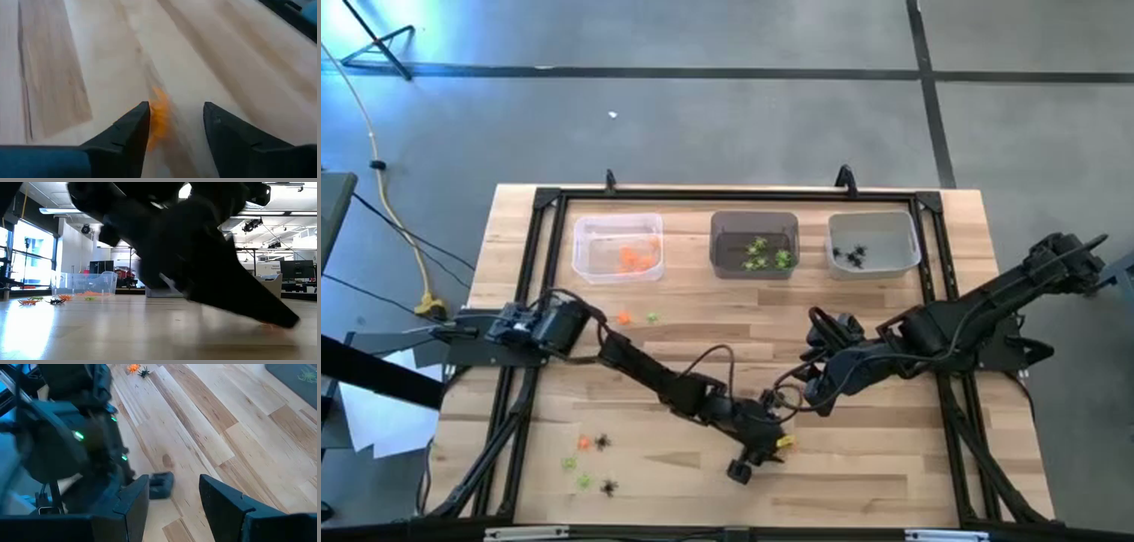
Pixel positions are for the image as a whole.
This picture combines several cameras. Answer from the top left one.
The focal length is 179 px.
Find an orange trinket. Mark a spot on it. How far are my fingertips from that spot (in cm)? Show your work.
Where the fingertips would meet: pixel (178, 111), depth ≈ 11.0 cm
Orange trinket: pixel (158, 116), depth ≈ 11.2 cm
Forward = object depth − fingertip depth = 11.2 − 11.0 = 0.2 cm
Right of the fingertips ≈ -1.2 cm
Down from the fingertips ≈ 0.4 cm
Straight-line distance = √(forward² + right² + down²) = √(0.2² + (-1.2)² + 0.4²) = 1.3 cm
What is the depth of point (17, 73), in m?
0.131
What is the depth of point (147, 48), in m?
0.145
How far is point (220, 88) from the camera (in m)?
0.124
